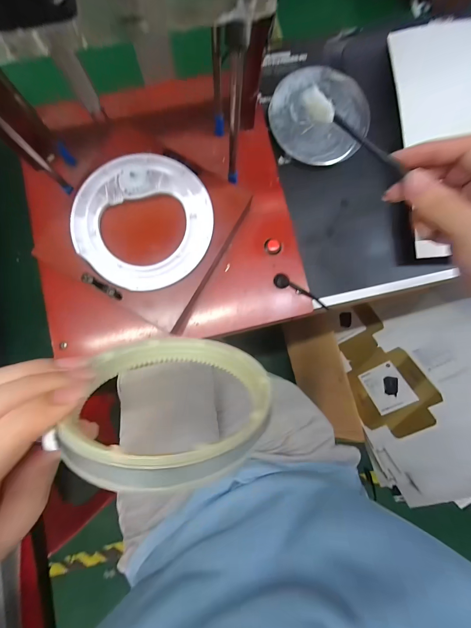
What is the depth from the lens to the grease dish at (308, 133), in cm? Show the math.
Edge pixels: (267, 116), (370, 116)
Real size parallel to the image plane ≈ 13.6 cm
Apparent size = 370 - 267 = 103 px
Focal length ≈ 270 px
Depth = focal length · real size / apparent size = 270 · 13.6 / 103 = 35.7 cm
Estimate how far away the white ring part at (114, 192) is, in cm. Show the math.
Edge pixels: (69, 223), (214, 223)
Real size parallel to the image plane ≈ 14.2 cm
Apparent size = 214 - 69 = 145 px
Depth = focal length · real size / apparent size = 270 · 14.2 / 145 = 26.4 cm
